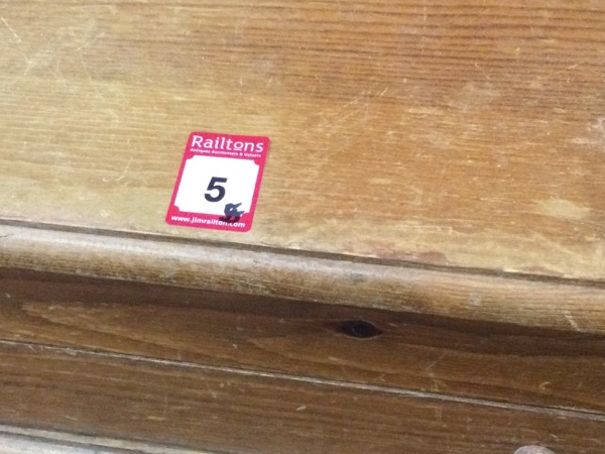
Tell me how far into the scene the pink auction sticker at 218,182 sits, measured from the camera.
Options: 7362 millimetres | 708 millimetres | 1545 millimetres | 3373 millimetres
708 millimetres

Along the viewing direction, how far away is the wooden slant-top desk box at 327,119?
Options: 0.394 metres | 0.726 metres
0.726 metres

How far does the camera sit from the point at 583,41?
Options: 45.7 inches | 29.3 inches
29.3 inches

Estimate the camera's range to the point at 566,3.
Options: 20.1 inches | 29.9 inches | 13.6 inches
29.9 inches

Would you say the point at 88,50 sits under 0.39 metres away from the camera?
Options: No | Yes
No

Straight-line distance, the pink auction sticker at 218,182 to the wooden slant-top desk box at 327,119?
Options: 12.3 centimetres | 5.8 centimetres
5.8 centimetres

